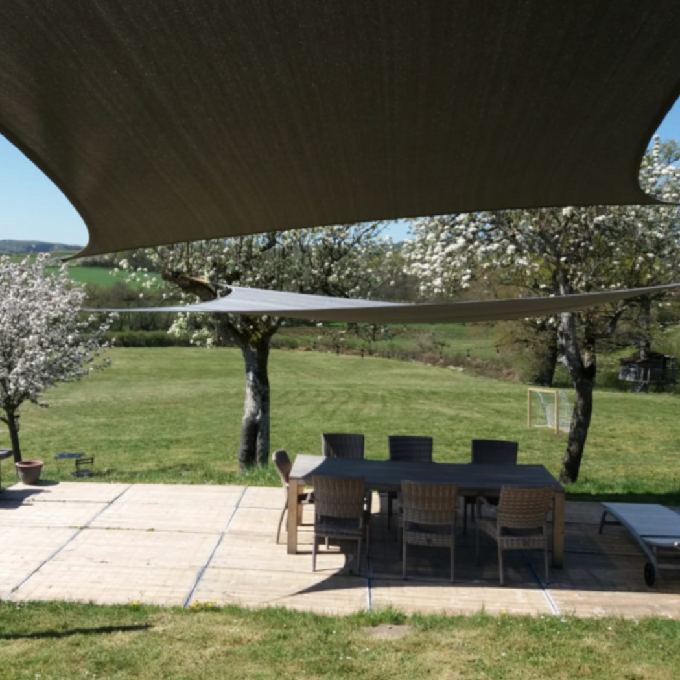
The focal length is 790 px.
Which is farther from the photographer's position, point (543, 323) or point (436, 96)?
point (543, 323)

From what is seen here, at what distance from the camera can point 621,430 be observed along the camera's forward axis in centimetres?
2023

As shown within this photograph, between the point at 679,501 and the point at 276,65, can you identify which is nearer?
the point at 276,65

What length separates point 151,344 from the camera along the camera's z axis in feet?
150

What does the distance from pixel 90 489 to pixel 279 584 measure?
11.4 ft

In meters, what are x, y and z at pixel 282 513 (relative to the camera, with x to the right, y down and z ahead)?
(-0.48, 1.46, 6.63)

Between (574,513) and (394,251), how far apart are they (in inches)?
236

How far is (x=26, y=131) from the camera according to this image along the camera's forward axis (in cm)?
274

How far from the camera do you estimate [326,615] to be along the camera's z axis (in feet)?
17.2

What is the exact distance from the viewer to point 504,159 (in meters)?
2.95

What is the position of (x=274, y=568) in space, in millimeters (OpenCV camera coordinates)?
(-514, 1791, 6175)

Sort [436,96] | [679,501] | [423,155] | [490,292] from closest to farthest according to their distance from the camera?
[436,96], [423,155], [679,501], [490,292]

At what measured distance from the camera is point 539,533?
6.27m

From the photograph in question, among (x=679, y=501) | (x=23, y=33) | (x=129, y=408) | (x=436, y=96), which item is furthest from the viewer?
(x=129, y=408)

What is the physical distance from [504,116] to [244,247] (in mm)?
9554

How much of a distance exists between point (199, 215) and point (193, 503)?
4936mm

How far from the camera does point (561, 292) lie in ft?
30.8

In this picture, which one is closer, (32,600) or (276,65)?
(276,65)

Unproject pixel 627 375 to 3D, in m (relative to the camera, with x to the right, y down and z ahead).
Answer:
(10.98, 1.36, 30.16)

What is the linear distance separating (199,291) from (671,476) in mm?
8174

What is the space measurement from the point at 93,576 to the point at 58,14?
4.85 metres

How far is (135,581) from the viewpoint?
5840 mm

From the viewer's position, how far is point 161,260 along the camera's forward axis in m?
11.6
